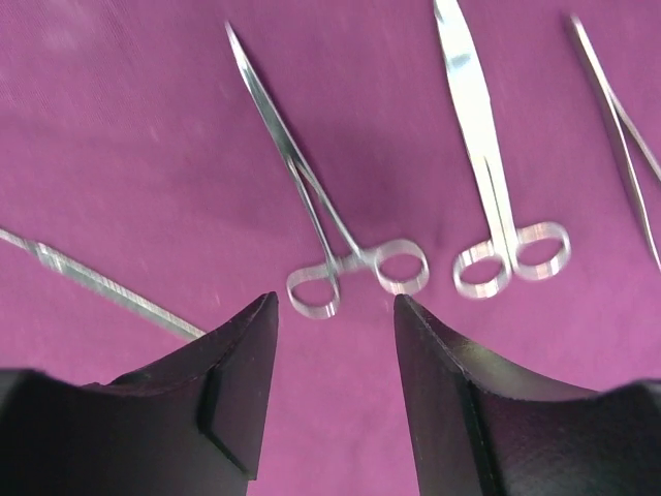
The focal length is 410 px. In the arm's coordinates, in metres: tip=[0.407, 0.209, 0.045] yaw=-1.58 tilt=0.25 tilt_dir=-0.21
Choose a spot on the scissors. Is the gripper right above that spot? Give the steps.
Scissors: at (370, 258)
Going straight down, the gripper lands at: (331, 252)
Offset right in the picture ~ 0.017 m
Offset up in the picture ~ -0.004 m
Picture right, in the arm's axes = (cos(yaw), sin(yaw)) = (cos(-1.58), sin(-1.58)) = (-0.009, -1.000)
Picture up, in the arm's axes = (-sin(yaw), cos(yaw)) = (1.000, -0.009)
Move = offset right * picture right + offset up * picture up = 0.017 * (-0.009, -1.000) + (-0.004) * (1.000, -0.009) = (-0.004, -0.017) m
Target = tip + move = (0.407, 0.209) + (-0.004, -0.017) = (0.403, 0.192) m
Distance to move = sqrt((-0.004)**2 + (-0.017)**2) = 0.017 m
Lined up (within 0.02 m)? 0.017 < 0.02, so yes
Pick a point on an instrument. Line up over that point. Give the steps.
Instrument: at (614, 113)
Going straight down, the gripper lands at: (331, 252)
Offset right in the picture ~ 0.097 m
Offset up in the picture ~ 0.061 m
Picture right, in the arm's axes = (cos(yaw), sin(yaw)) = (cos(-1.58), sin(-1.58)) = (-0.009, -1.000)
Picture up, in the arm's axes = (-sin(yaw), cos(yaw)) = (1.000, -0.009)
Move = offset right * picture right + offset up * picture up = 0.097 * (-0.009, -1.000) + 0.061 * (1.000, -0.009) = (0.060, -0.098) m
Target = tip + move = (0.407, 0.209) + (0.060, -0.098) = (0.467, 0.111) m
Distance to move = sqrt(0.060**2 + (-0.098)**2) = 0.115 m
Lined up before the move (within 0.02 m)? 0.115 >= 0.02, so no
